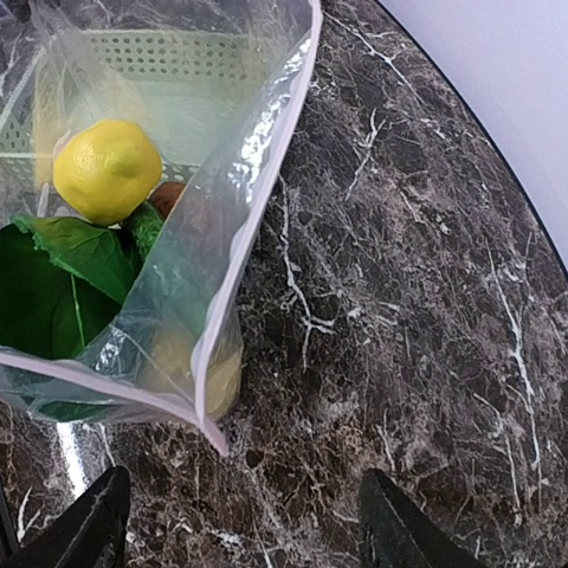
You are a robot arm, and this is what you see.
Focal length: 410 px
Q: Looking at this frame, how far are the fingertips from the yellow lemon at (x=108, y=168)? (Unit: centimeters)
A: 17.7 cm, roughly.
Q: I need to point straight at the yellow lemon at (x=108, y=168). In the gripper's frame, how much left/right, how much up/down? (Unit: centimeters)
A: It's 7.4 cm to the left and 5.5 cm up.
